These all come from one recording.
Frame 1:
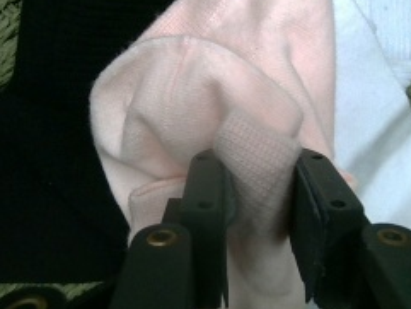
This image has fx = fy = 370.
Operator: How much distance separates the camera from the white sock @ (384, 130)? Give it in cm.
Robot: 15.6 centimetres.
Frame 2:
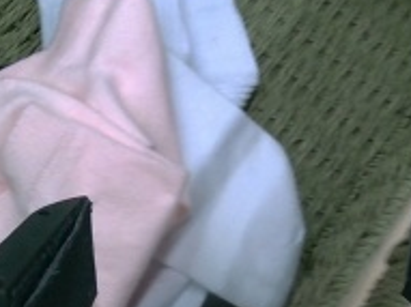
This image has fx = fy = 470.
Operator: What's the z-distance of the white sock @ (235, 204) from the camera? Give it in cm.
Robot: 21.6 centimetres.
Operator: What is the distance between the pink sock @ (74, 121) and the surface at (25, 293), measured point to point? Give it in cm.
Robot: 11.0 centimetres.
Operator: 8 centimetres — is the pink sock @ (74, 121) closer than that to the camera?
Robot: No.
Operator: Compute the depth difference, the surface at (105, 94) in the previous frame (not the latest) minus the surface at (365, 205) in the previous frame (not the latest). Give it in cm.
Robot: -5.4 centimetres.
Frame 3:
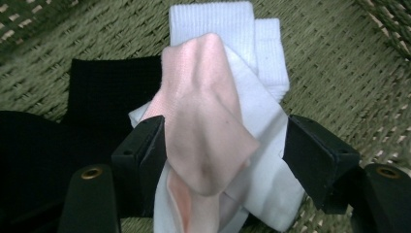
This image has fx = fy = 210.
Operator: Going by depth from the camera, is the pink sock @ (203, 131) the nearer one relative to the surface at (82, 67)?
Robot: Yes.
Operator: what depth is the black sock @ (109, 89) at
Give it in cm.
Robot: 15.9 centimetres.
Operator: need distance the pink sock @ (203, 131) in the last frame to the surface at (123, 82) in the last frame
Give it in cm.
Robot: 8.7 centimetres.
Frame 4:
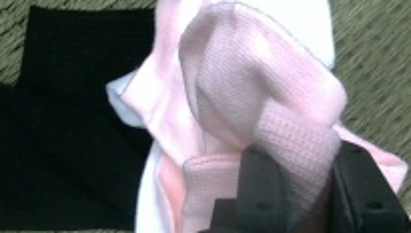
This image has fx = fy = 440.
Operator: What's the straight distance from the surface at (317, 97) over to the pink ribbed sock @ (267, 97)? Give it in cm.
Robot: 1.1 centimetres.
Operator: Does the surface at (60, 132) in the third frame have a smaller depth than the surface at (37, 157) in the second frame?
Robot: Yes.
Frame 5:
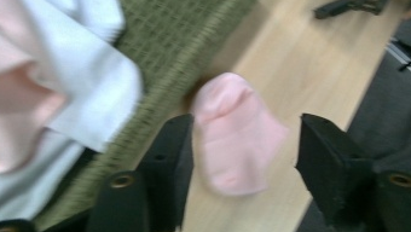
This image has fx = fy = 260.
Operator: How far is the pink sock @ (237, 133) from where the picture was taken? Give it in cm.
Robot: 26.3 centimetres.
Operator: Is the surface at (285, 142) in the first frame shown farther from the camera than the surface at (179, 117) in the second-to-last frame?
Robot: No.
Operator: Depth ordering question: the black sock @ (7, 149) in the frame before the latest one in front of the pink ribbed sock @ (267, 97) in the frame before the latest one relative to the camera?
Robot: No.
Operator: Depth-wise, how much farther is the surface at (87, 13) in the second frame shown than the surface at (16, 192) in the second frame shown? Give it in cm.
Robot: 3.4 centimetres.
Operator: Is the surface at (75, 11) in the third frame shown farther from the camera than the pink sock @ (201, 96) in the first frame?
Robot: Yes.
